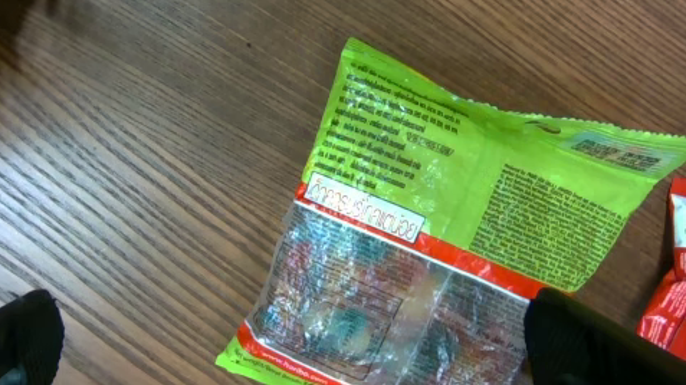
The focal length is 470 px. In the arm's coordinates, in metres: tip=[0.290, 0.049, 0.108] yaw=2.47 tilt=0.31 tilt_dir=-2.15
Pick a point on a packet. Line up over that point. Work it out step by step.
Packet: at (465, 204)
Where the gripper would land: (302, 194)
Error right in the image: about 0.066 m
Error up in the image: about -0.001 m
Image right, in the arm's axes = (cos(yaw), sin(yaw)) = (cos(2.47), sin(2.47)) = (-0.783, 0.622)
Image up, in the arm's axes = (-sin(yaw), cos(yaw)) = (-0.622, -0.783)
Move = error right * image right + error up * image up = 0.066 * (-0.783, 0.622) + (-0.001) * (-0.622, -0.783) = (-0.051, 0.042) m
Target = tip + move = (0.290, 0.049) + (-0.051, 0.042) = (0.239, 0.091) m
Length of the move = sqrt((-0.051)^2 + 0.042^2) = 0.066 m
Lined up before moving (within 0.02 m)? 0.066 >= 0.02, so no
